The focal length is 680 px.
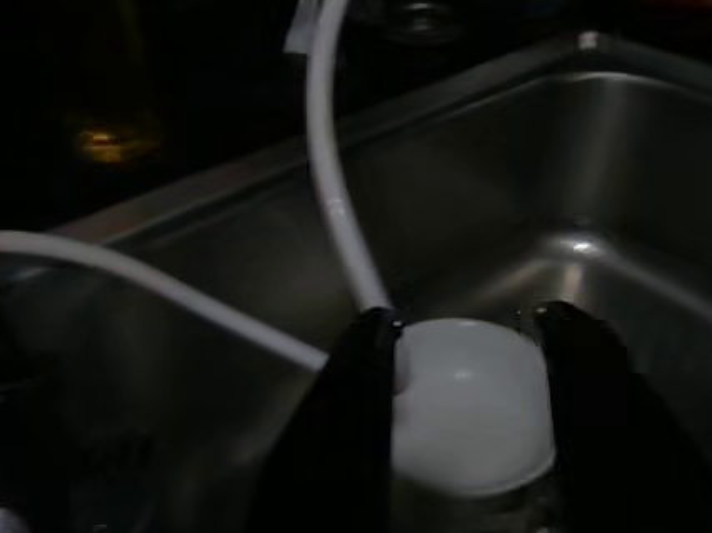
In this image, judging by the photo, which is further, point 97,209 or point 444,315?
point 444,315

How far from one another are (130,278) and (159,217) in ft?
0.129

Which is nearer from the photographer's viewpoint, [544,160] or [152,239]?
[152,239]

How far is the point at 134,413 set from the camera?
38.3 cm

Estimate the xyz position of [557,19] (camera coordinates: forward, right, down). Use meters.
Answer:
(0.578, 0.178, -0.219)

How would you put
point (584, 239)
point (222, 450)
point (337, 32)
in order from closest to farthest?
point (337, 32)
point (222, 450)
point (584, 239)

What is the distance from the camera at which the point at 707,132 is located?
0.514 metres

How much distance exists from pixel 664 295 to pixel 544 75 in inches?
8.59

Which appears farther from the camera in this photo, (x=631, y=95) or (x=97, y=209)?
(x=631, y=95)

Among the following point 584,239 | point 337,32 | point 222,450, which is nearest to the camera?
point 337,32

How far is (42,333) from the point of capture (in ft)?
1.077

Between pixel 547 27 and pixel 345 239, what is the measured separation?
38.3 cm

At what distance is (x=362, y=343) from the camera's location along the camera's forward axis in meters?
0.099

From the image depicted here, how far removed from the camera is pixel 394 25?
522 mm

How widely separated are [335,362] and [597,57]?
1.803ft

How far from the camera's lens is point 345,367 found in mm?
92

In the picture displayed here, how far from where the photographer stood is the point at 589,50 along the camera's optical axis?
57.2 centimetres

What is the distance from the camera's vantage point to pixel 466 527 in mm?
440

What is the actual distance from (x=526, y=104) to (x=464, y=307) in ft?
0.578

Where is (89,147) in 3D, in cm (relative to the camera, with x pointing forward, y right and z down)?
(39.7, -15.0, -6.8)

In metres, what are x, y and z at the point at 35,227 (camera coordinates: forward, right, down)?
(0.349, -0.157, -0.020)

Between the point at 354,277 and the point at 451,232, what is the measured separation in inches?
10.71

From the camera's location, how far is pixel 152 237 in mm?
371
